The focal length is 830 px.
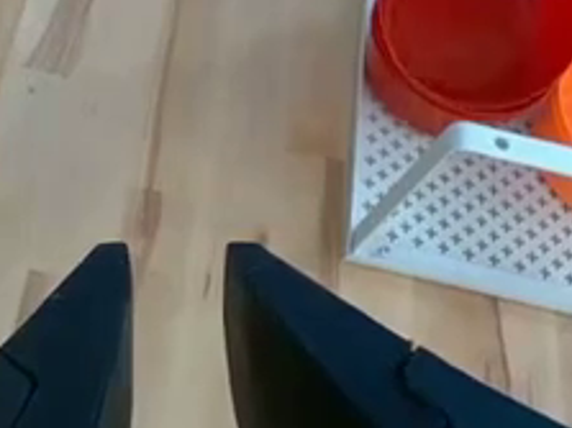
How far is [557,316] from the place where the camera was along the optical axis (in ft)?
1.765

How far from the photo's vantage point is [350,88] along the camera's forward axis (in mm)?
565

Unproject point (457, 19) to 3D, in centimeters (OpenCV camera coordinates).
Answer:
(10.9, -12.9, 57.1)

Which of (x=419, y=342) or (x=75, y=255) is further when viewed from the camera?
(x=419, y=342)

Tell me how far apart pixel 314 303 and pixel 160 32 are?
1.556ft

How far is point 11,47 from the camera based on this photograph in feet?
1.642

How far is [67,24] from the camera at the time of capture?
520 mm

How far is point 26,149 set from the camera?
0.475 m

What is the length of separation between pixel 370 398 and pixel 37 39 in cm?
48.2

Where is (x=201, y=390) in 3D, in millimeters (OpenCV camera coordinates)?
(-46, 93, 451)

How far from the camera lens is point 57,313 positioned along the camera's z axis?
0.270 ft

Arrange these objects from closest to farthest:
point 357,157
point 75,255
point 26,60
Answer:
point 75,255, point 26,60, point 357,157

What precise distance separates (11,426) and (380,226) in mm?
420

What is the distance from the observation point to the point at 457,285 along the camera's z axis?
1.718 ft

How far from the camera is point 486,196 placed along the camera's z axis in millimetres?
557

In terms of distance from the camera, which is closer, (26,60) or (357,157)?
(26,60)

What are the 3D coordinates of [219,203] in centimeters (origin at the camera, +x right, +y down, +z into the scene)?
(-4.1, -0.6, 50.0)

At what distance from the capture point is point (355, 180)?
1.739 feet

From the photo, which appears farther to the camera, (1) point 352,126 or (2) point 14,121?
(1) point 352,126

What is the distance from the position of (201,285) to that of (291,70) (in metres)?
0.165

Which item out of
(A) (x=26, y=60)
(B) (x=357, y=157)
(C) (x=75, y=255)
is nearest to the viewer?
(C) (x=75, y=255)

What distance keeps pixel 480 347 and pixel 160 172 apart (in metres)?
0.208

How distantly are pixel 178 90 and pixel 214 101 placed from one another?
0.93 inches
